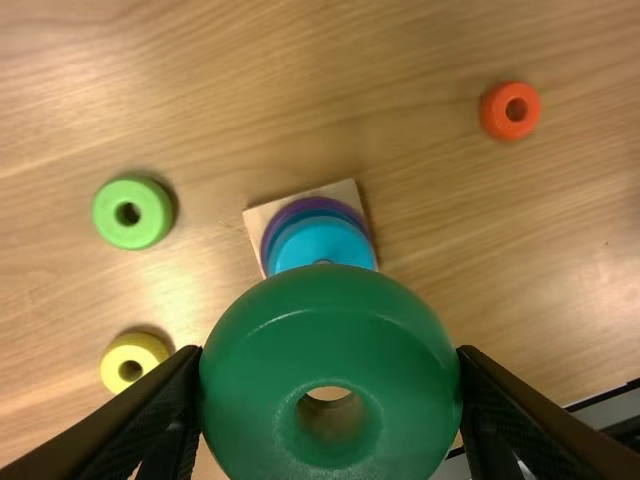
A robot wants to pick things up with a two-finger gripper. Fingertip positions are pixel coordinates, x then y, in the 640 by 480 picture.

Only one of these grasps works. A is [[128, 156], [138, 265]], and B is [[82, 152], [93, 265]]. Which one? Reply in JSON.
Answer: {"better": "A", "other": "slips"}

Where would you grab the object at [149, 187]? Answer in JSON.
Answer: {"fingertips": [[116, 163], [157, 258]]}

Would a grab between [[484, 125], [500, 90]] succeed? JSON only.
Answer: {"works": false, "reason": "too_narrow"}

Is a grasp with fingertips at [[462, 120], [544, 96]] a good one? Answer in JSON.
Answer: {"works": true}

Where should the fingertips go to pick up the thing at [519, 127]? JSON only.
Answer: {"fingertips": [[498, 70], [509, 154]]}

